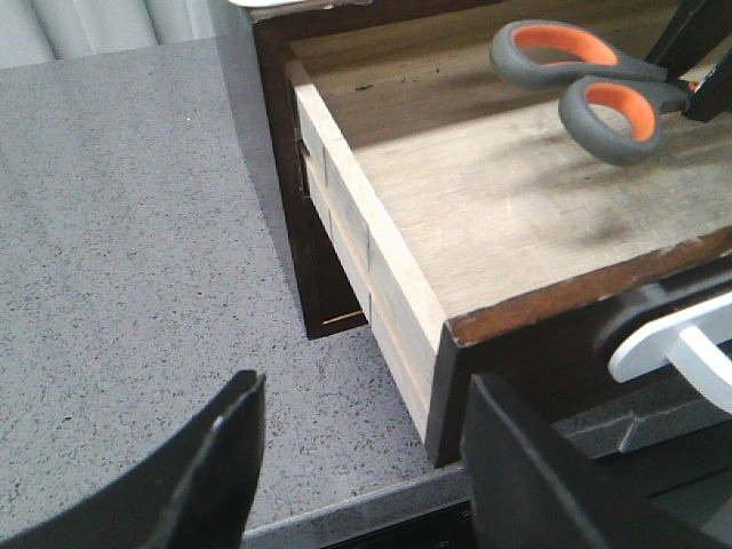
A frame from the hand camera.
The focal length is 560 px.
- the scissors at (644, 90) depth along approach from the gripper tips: 15.5 cm
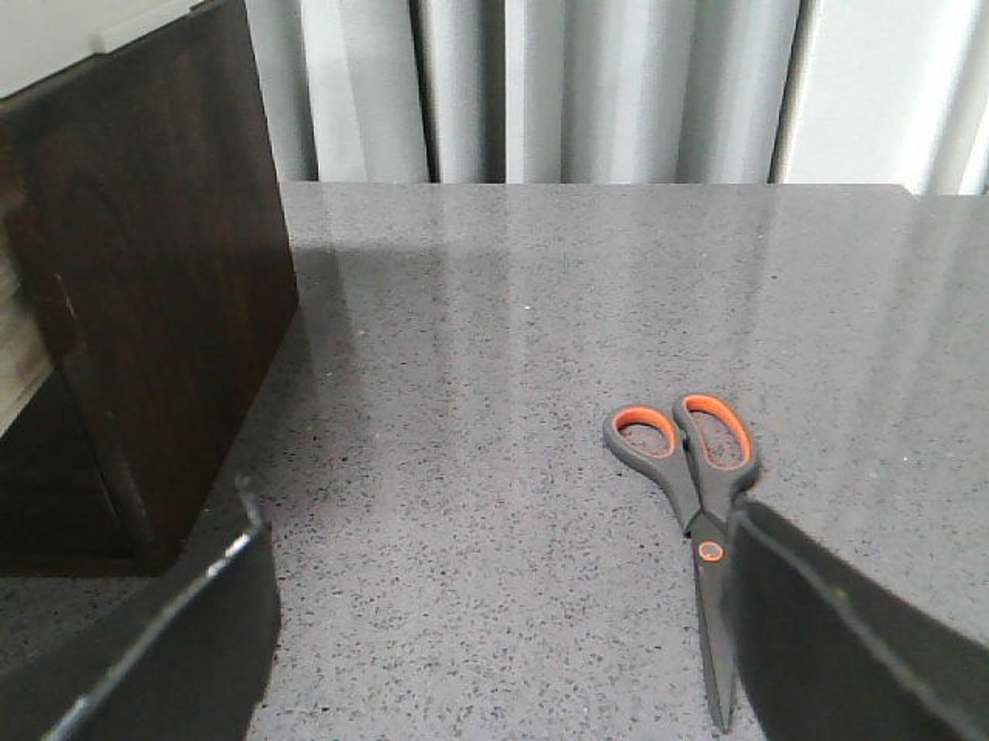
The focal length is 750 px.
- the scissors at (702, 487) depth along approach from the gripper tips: 22.7 cm
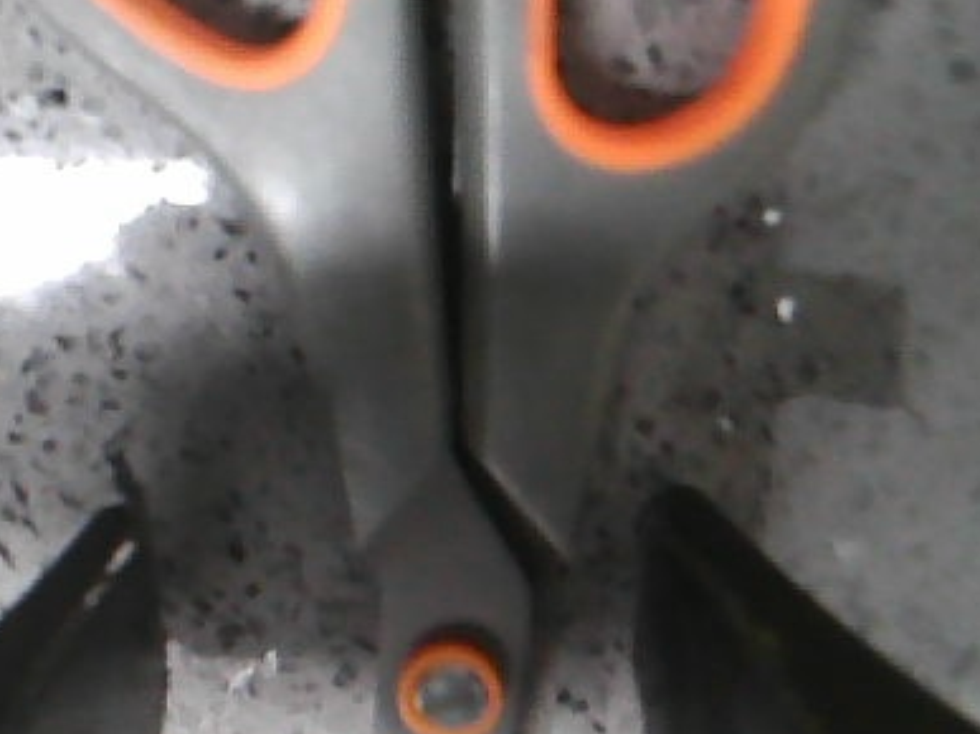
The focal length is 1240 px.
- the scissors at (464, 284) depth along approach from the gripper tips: 0.7 cm
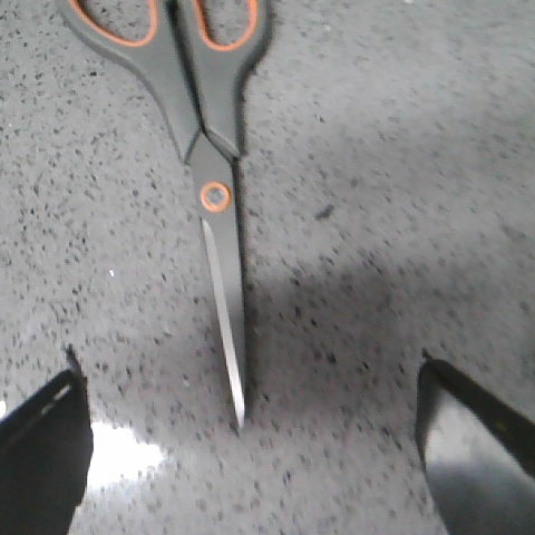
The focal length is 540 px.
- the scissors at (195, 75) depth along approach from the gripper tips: 11.8 cm
